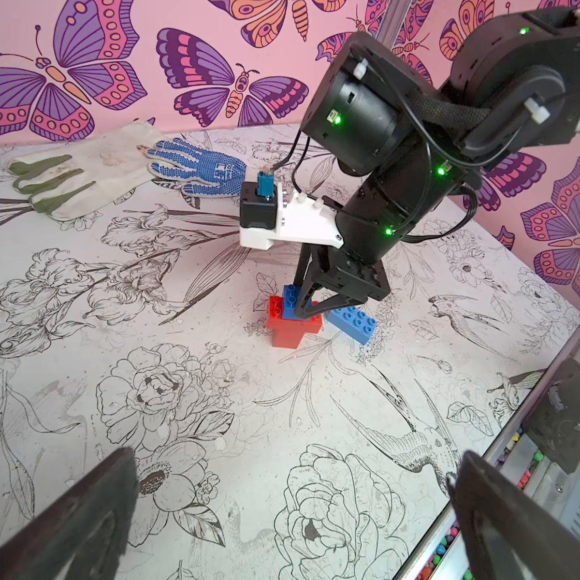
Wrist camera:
The approach-axis offset between the TCP and the long blue brick near column 353, row 324 is 30.9 centimeters.
The approach-axis offset between the TCP and the wider red brick near column 275, row 313 is 26.2 centimeters.
The wider red brick near column 275, row 313 lies to the gripper's left.
The lateral move that lines the hand up with the long blue brick near column 353, row 324 is 7.0 centimeters to the right.
